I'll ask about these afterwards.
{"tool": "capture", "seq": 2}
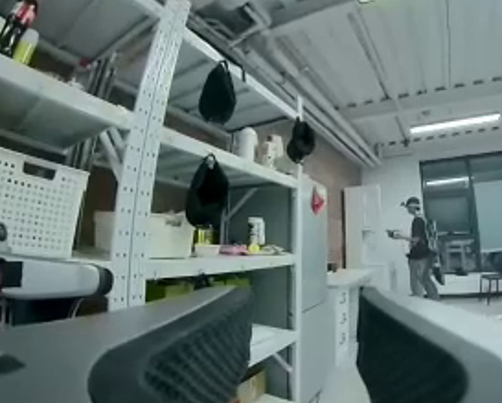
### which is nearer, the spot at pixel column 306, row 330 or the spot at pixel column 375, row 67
The spot at pixel column 306, row 330

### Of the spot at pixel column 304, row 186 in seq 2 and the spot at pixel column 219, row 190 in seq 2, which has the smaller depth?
The spot at pixel column 219, row 190 in seq 2

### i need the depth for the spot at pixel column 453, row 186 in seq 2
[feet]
~14.3 ft

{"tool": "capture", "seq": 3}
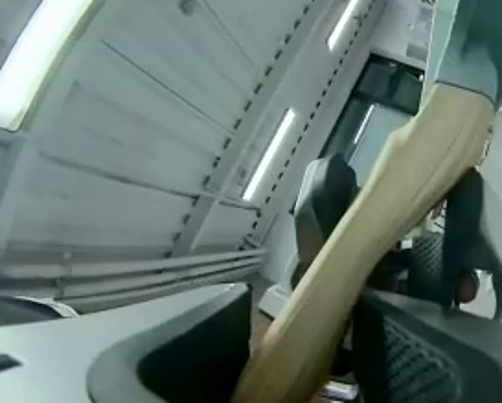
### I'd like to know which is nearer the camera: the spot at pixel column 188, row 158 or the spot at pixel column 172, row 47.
The spot at pixel column 172, row 47

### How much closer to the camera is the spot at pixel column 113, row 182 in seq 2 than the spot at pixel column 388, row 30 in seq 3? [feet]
7.5 ft

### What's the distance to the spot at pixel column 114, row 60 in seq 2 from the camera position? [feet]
~4.4 ft

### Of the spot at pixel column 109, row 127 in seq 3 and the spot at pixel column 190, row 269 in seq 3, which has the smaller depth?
The spot at pixel column 109, row 127 in seq 3

